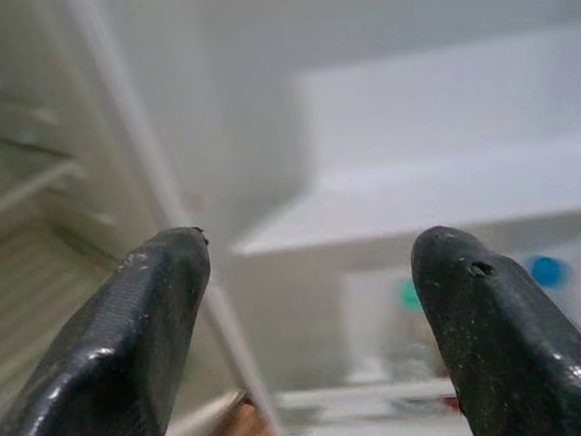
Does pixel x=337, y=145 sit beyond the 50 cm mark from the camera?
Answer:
Nope
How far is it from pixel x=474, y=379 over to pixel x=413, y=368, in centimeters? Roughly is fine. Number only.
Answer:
45
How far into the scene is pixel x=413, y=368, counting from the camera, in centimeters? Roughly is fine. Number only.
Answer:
48
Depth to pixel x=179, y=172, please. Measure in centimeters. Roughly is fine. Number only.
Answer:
27
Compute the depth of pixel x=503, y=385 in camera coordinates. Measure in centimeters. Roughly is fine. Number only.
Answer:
6
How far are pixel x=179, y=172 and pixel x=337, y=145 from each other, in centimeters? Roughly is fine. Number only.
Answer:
14
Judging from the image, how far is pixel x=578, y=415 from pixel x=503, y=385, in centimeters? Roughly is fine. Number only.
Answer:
1
